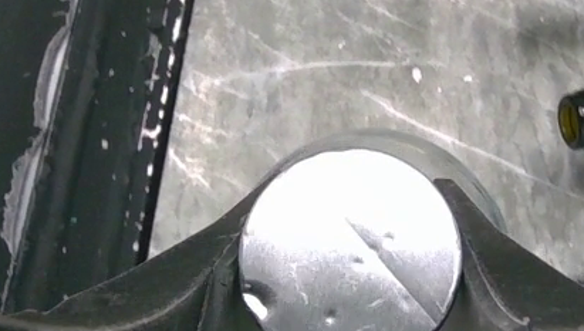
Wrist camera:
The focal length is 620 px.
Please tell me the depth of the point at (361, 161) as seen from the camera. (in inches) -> 4.0
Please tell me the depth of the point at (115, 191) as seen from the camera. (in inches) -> 13.8
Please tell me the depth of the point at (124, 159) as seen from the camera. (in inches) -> 13.9
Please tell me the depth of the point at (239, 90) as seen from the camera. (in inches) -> 13.9
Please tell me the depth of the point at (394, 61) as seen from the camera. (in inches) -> 13.6
